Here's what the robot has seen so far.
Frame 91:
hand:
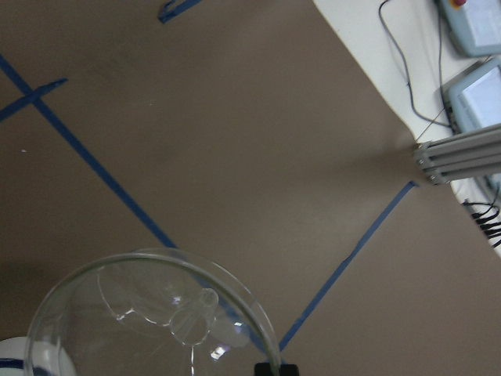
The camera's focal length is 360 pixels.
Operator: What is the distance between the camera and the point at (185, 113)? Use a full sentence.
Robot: The distance from the camera to the point at (185, 113) is 43.4 cm.
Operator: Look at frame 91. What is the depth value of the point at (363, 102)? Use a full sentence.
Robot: The picture puts the point at (363, 102) at a depth of 49.4 cm.
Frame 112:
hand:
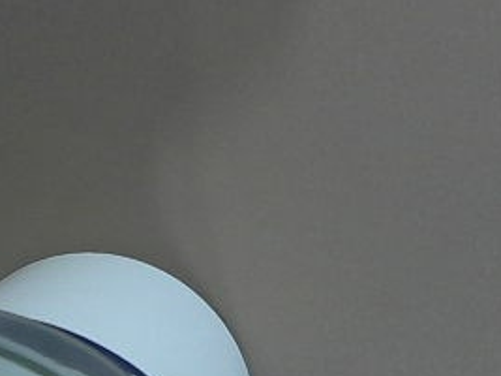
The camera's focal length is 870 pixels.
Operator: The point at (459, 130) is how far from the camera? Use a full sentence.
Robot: The point at (459, 130) appears at a camera distance of 25.7 cm.
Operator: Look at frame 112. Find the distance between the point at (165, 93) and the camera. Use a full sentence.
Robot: Measured from the camera, the point at (165, 93) is 26.1 cm away.
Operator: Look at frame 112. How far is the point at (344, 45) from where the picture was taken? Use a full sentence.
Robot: The depth of the point at (344, 45) is 25.6 cm.
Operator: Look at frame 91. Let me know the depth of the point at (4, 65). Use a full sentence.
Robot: In camera coordinates, the point at (4, 65) has a depth of 39.2 cm.
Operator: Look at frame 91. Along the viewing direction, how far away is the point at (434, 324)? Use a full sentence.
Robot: The camera sees the point at (434, 324) at a depth of 48.4 cm.
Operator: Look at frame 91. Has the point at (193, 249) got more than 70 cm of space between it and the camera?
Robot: no
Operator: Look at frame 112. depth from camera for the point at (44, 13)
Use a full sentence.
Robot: Along the camera's viewing axis, the point at (44, 13) is 26.0 cm out.
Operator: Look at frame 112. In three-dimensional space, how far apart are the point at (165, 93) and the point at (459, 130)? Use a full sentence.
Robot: Measured in 3D, the distance from the point at (165, 93) to the point at (459, 130) is 8.6 cm.
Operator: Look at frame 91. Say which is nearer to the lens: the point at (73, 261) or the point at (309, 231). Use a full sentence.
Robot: Between the point at (73, 261) and the point at (309, 231), the lens is nearest to the point at (73, 261).
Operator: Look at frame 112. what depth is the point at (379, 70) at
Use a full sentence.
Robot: The camera sees the point at (379, 70) at a depth of 25.6 cm.
